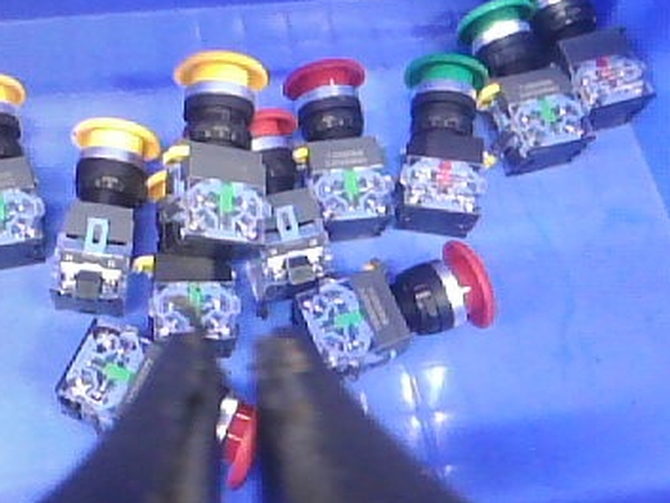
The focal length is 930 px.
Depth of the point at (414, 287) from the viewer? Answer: 0.380 metres.
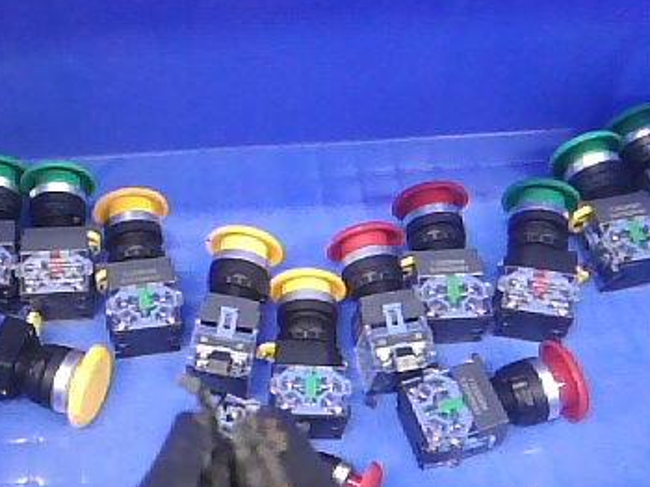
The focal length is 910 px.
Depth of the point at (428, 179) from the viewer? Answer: 0.508 metres.
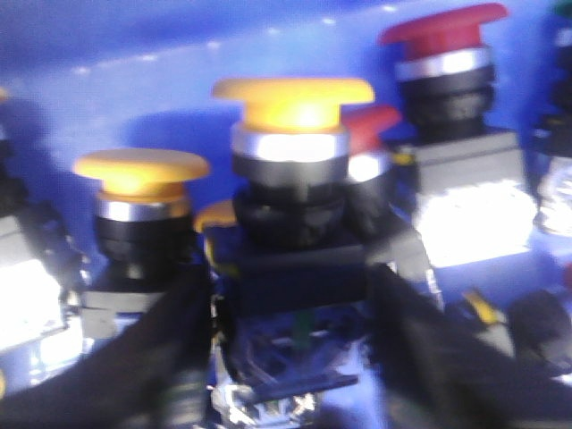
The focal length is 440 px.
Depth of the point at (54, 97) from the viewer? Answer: 0.153 metres.
